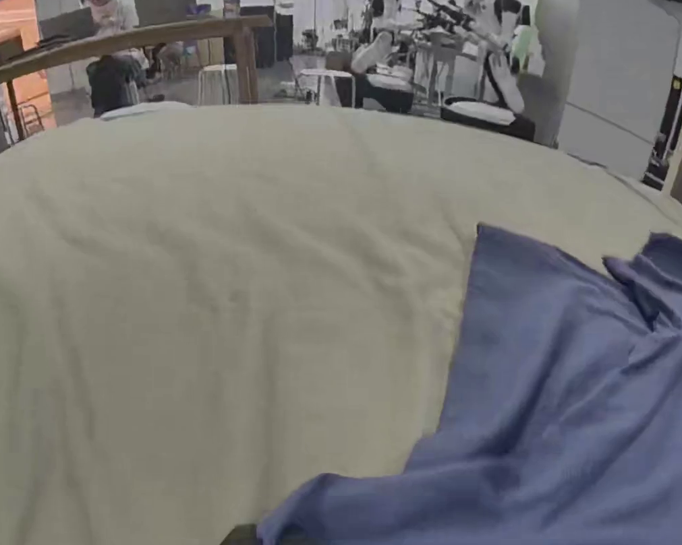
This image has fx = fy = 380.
Find the distance between the surface at 505,137 and the camera. (in mm)
Answer:
936
How much larger is the depth of the surface at 110,226 than that of the surface at 255,321, in mm?
Answer:
94
the depth at the surface at 305,265, in mm?
Answer:
295
